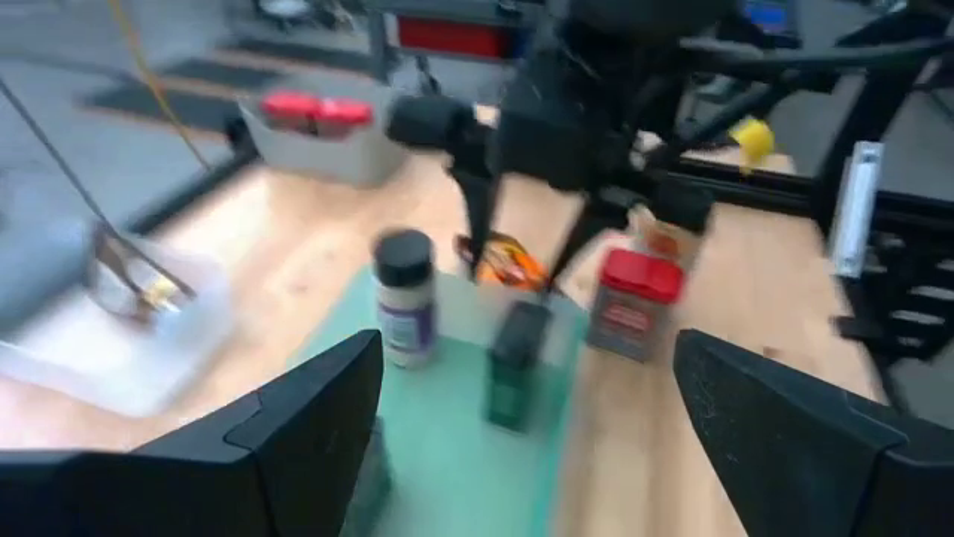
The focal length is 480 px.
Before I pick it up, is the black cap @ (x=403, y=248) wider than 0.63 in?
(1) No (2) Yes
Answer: 2
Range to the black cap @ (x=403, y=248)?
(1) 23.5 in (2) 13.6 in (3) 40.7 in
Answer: 2
